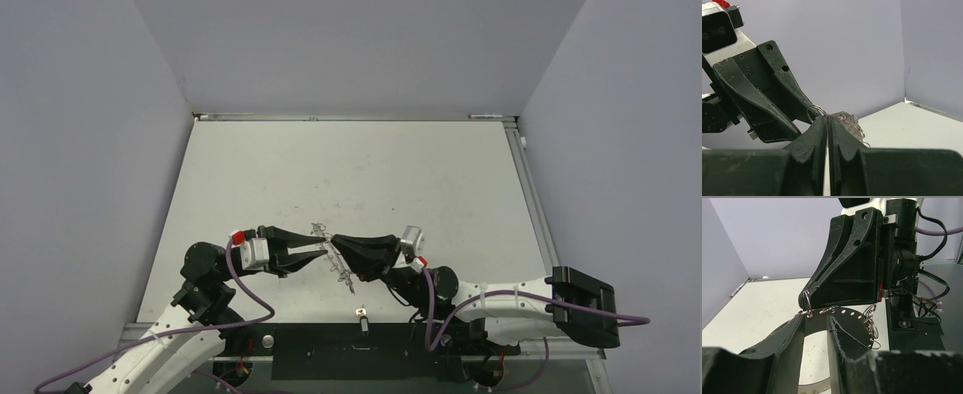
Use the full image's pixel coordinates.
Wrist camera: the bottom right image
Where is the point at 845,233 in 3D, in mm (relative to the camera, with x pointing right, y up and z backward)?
(15, 71, -203)

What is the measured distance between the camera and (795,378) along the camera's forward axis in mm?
97

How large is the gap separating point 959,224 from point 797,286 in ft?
2.221

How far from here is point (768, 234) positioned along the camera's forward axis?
828 mm

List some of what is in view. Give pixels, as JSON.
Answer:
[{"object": "holed ring", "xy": [849, 316]}]

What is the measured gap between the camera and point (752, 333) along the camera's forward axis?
1.998 ft

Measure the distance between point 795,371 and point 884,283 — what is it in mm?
145

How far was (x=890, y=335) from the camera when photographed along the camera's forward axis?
0.503 meters

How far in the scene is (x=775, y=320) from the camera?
0.642 meters

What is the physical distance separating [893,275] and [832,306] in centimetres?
12.5

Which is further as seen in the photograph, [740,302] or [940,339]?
[740,302]

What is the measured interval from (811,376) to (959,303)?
484 millimetres

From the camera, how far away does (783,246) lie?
85.1 cm

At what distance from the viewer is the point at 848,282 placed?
178 mm

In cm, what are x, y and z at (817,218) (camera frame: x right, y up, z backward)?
(-6.5, 32.6, -74.3)

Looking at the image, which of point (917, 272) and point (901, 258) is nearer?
point (901, 258)

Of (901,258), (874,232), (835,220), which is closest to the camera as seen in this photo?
(874,232)

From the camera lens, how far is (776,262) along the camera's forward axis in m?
0.916
